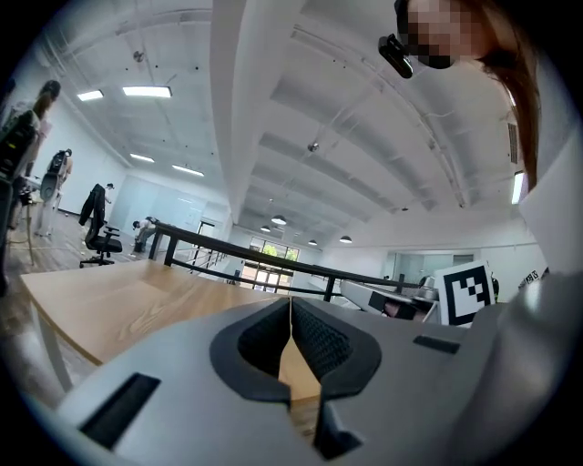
estimated depth of the point at <291, 225> (feet)	25.3
sensor-to-point at <191, 298> distance (feet)	1.7
closer to viewer the point at <382, 146> vs the point at <187, 308>	point at <187, 308>
more distant: the point at <368, 213> or the point at <331, 108>	point at <368, 213>
the point at <301, 119> z distance from camera (feet)	8.5
Distance (the point at <291, 225>, the point at <331, 108>) (feet)	19.7
